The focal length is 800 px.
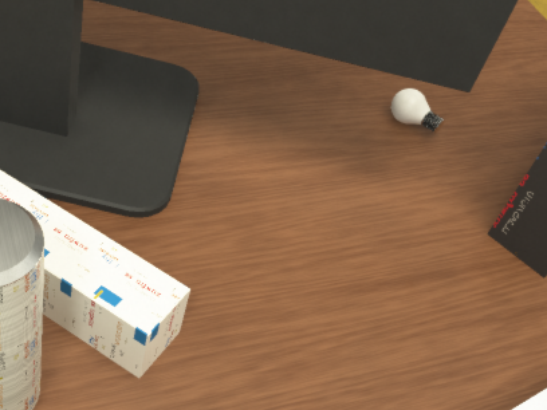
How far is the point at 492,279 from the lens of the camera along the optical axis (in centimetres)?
58.3

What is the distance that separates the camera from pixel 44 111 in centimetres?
55.4

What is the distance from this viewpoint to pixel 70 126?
22.55 inches

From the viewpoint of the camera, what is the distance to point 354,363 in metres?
0.503

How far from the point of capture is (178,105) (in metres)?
0.620

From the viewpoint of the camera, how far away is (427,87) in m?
0.730

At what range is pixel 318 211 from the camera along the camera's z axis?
23.22 inches

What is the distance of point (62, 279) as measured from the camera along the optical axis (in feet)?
1.442
